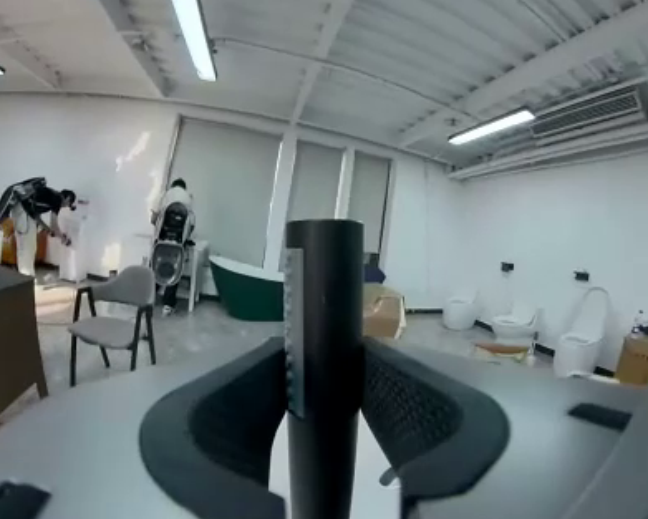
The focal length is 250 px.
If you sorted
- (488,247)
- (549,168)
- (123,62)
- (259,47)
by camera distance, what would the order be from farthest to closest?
(488,247), (549,168), (123,62), (259,47)

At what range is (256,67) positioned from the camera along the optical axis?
2.233m

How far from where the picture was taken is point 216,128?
320.1 cm

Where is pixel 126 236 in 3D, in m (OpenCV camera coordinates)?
(-2.471, -0.206, 2.677)

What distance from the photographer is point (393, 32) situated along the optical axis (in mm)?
1533

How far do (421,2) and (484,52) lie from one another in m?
0.782

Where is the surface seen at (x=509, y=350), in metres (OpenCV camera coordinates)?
(1.028, 0.546, 1.230)

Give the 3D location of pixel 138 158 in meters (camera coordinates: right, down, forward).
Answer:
(-2.610, -1.322, 2.834)

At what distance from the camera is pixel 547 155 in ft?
7.735

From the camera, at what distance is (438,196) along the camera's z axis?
417.4 centimetres

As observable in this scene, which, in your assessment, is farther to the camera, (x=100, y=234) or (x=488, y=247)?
(x=488, y=247)

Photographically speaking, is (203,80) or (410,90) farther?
(203,80)

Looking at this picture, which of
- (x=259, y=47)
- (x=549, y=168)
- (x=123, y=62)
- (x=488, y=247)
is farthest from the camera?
(x=488, y=247)

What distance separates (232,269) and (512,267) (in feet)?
12.631

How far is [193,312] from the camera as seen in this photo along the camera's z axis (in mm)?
2860

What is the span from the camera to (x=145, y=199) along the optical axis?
9.681 feet

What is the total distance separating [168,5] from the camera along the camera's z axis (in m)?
1.262

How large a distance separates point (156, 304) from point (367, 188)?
137.71 inches

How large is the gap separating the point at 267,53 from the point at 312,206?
2.229 metres

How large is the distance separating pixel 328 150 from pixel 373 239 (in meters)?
1.650

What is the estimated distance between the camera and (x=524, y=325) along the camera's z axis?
2517 mm

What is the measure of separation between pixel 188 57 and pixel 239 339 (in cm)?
316.3

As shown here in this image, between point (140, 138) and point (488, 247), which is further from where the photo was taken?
point (488, 247)
